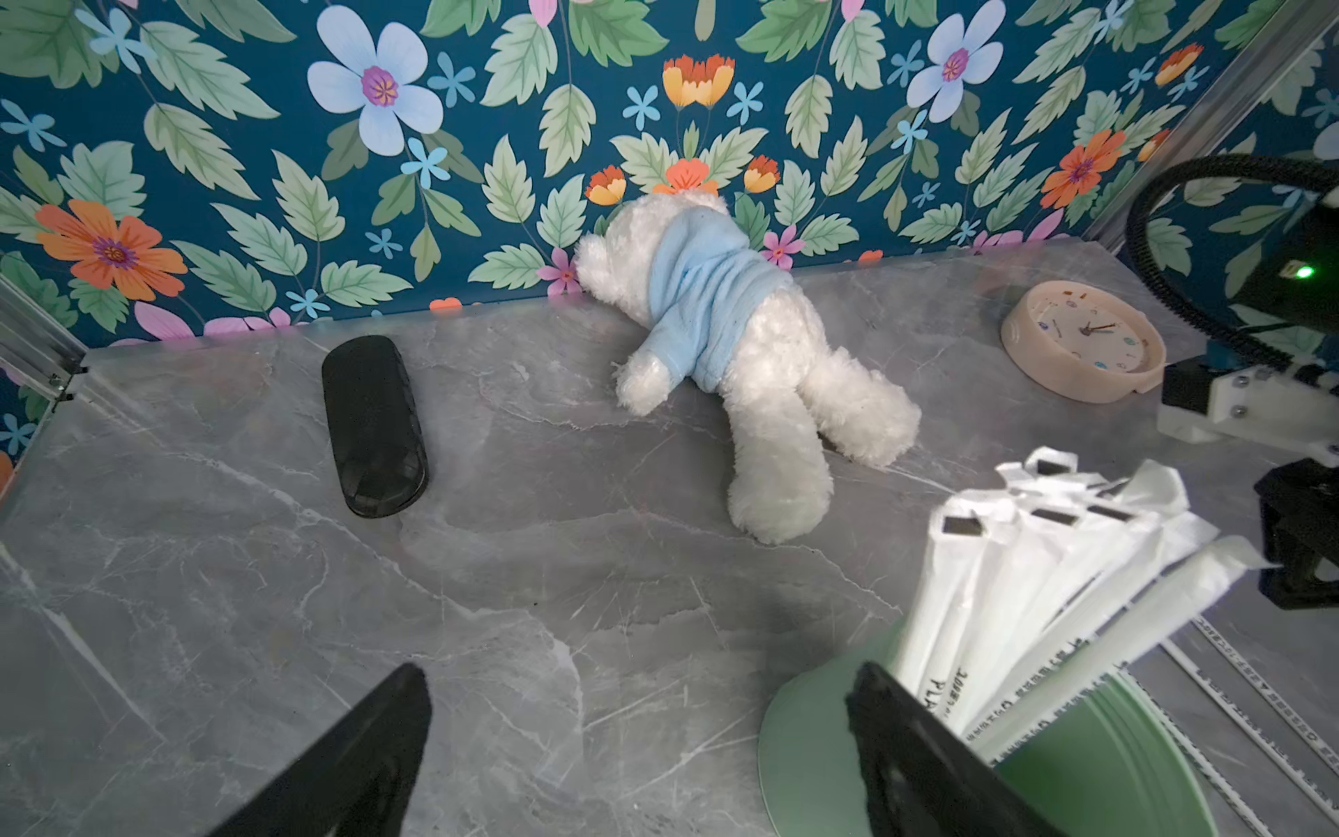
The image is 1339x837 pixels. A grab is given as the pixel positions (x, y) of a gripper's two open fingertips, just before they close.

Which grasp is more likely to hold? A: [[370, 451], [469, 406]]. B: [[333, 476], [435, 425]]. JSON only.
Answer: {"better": "B", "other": "finger_hits_object"}

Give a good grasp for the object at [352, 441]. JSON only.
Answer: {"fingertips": [[326, 447], [432, 412]]}

